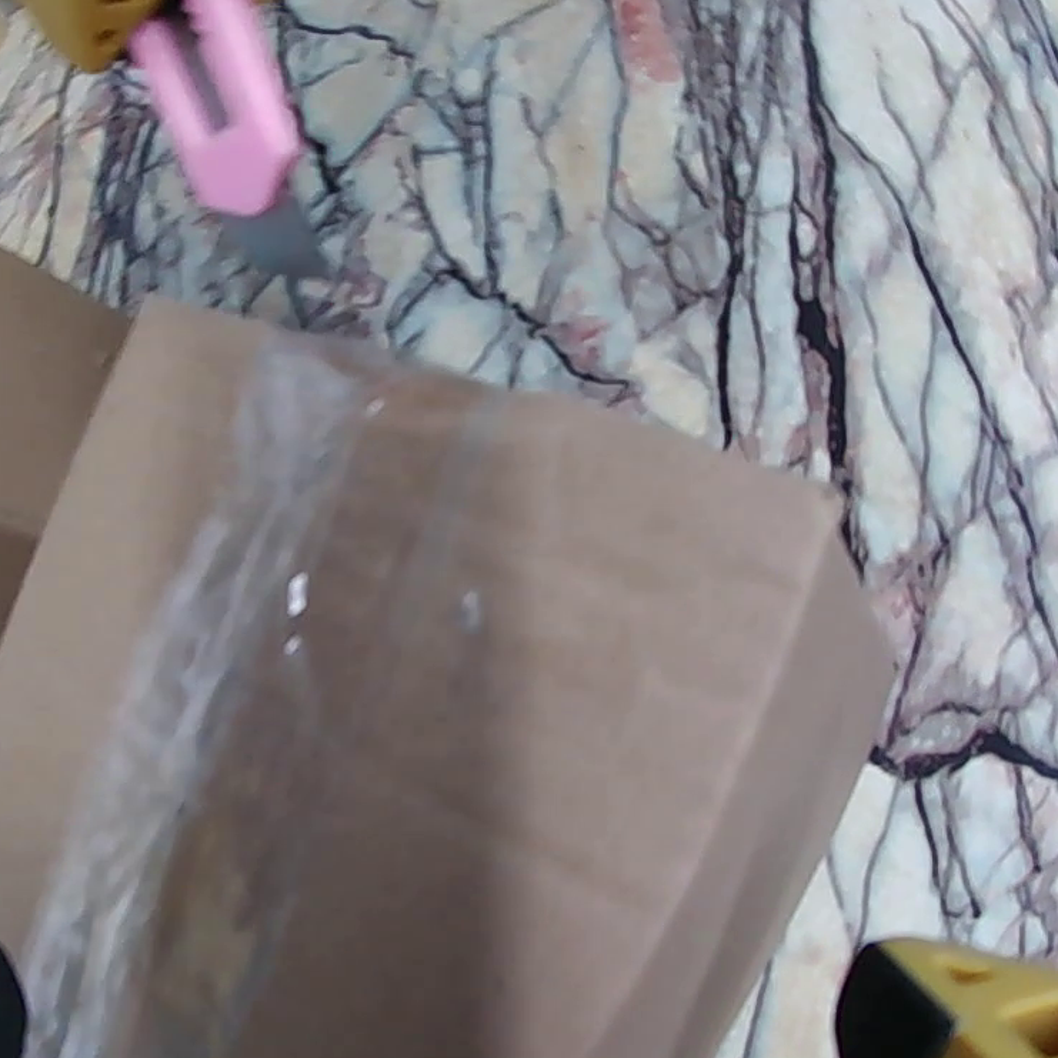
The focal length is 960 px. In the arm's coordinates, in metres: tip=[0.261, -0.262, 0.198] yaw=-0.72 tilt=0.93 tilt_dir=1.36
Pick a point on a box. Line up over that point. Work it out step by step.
Box: at (403, 761)
Where the gripper would land: (478, 951)
Offset right in the image ≈ -0.010 m
Offset up in the image ≈ 0.025 m
Image right, in the arm's axes = (cos(yaw), sin(yaw)) = (cos(-0.72), sin(-0.72)) = (0.752, -0.659)
Image up, in the arm's axes = (-sin(yaw), cos(yaw)) = (0.659, 0.752)
Move = offset right * image right + offset up * image up = -0.010 * (0.752, -0.659) + 0.025 * (0.659, 0.752) = (0.009, 0.025) m
Target = tip + move = (0.261, -0.262) + (0.009, 0.025) = (0.270, -0.237) m
Distance to move = sqrt(0.009^2 + 0.025^2) = 0.027 m
Lined up before the move (within 0.02 m)? 0.027 >= 0.02, so no
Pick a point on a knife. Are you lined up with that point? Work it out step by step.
Knife: at (222, 120)
Where the gripper would land: (478, 951)
Offset right in the image ≈ -0.041 m
Offset up in the image ≈ 0.137 m
Image right, in the arm's axes = (cos(yaw), sin(yaw)) = (cos(-0.72), sin(-0.72)) = (0.752, -0.659)
Image up, in the arm's axes = (-sin(yaw), cos(yaw)) = (0.659, 0.752)
Move = offset right * image right + offset up * image up = -0.041 * (0.752, -0.659) + 0.137 * (0.659, 0.752) = (0.059, 0.130) m
Target = tip + move = (0.261, -0.262) + (0.059, 0.130) = (0.320, -0.132) m
Distance to move = sqrt(0.059^2 + 0.130^2) = 0.143 m
Lined up (within 0.02 m)? 0.143 >= 0.02, so no
